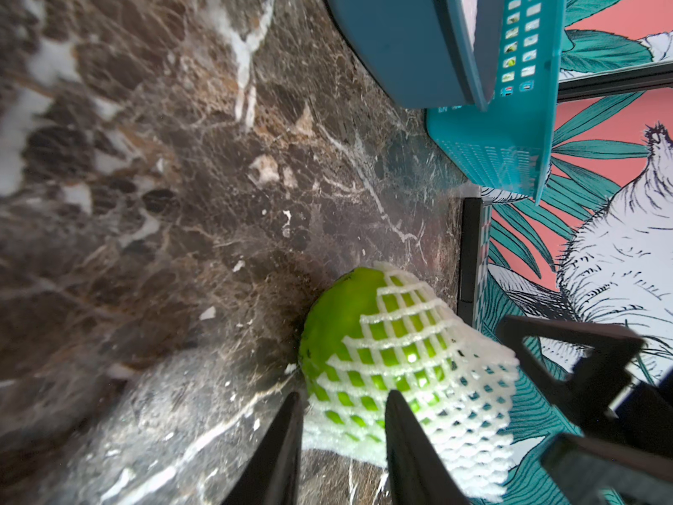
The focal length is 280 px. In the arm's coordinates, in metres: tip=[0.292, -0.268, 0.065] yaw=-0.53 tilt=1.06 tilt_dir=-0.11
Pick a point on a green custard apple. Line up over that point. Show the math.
Green custard apple: at (338, 305)
Going straight down, the gripper lands at: (244, 364)
Offset right in the image ≈ 0.028 m
Offset up in the image ≈ 0.022 m
Image right, in the arm's axes = (cos(yaw), sin(yaw)) = (cos(-0.53), sin(-0.53)) = (0.863, -0.506)
Image up, in the arm's axes = (-sin(yaw), cos(yaw)) = (0.506, 0.863)
Move = offset right × image right + offset up × image up = 0.028 × (0.863, -0.506) + 0.022 × (0.506, 0.863) = (0.035, 0.005) m
New position = tip + move = (0.292, -0.268) + (0.035, 0.005) = (0.327, -0.263) m
Distance to move = √(0.035² + 0.005²) = 0.035 m
Lined up already (within 0.02 m)? 0.035 ≥ 0.02, so no
